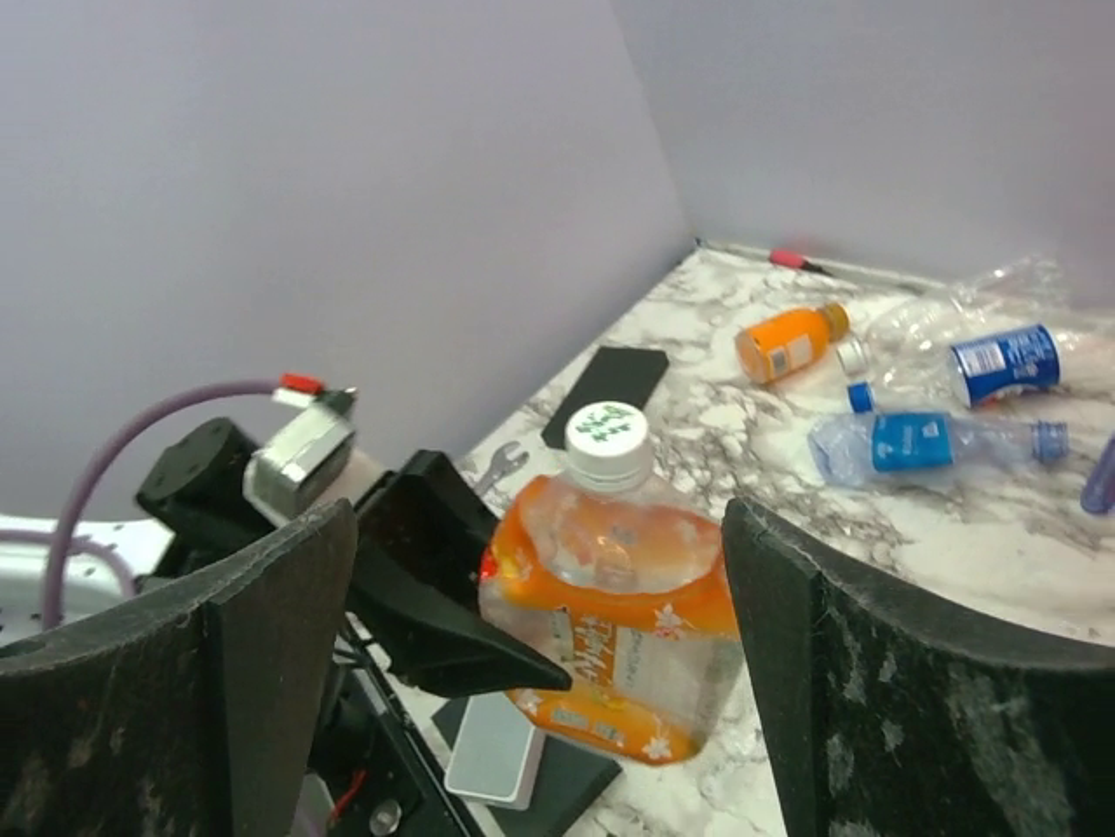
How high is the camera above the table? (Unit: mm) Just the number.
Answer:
545
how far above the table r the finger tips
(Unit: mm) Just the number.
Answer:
441
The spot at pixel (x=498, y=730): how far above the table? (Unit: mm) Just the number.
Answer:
47
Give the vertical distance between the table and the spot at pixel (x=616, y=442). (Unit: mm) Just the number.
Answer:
389
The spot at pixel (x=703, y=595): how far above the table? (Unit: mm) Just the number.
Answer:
327
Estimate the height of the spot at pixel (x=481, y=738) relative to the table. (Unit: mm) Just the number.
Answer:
46
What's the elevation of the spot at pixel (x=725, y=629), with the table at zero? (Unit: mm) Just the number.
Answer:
308
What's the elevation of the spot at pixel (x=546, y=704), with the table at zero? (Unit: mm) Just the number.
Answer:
250
